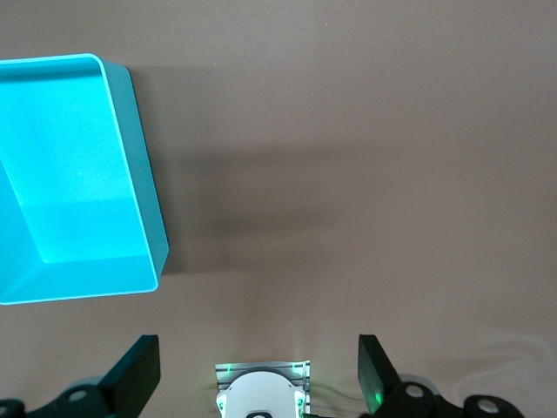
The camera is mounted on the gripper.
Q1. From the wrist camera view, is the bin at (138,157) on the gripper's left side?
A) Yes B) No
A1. A) Yes

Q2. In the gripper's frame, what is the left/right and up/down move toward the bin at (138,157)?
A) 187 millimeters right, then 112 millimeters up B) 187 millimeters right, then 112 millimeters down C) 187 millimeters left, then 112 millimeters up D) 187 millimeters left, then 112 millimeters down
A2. C) 187 millimeters left, then 112 millimeters up

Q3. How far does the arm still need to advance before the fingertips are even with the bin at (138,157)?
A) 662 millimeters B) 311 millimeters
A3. B) 311 millimeters

